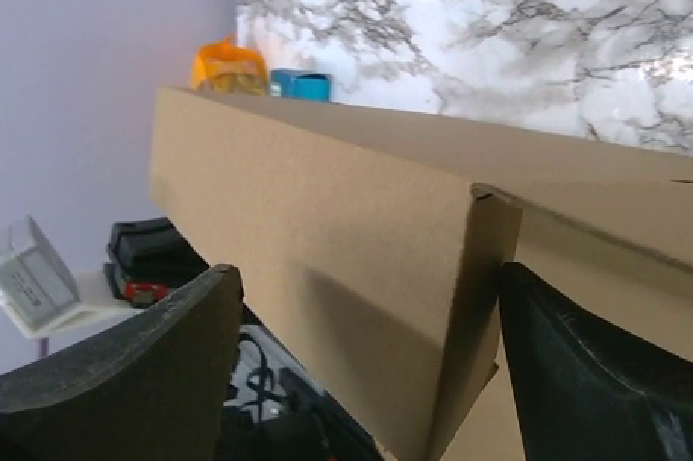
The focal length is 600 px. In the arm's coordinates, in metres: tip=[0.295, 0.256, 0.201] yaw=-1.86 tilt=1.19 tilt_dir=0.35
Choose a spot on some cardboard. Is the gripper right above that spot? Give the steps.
Cardboard: at (366, 222)
Spot straight below the gripper: (367, 277)
Offset right in the picture ~ 0.004 m
Offset up in the picture ~ 0.015 m
Picture right, in the arm's axes = (cos(yaw), sin(yaw)) = (cos(-1.86), sin(-1.86)) = (-0.285, -0.958)
Picture up, in the arm's axes = (-sin(yaw), cos(yaw)) = (0.958, -0.285)
Move = offset right * picture right + offset up * picture up = 0.004 * (-0.285, -0.958) + 0.015 * (0.958, -0.285) = (0.013, -0.008) m
New position = tip + move = (0.295, 0.256) + (0.013, -0.008) = (0.308, 0.248) m
Length of the move = sqrt(0.013**2 + (-0.008)**2) = 0.015 m
Lined up (within 0.02 m)? 0.015 < 0.02, so yes
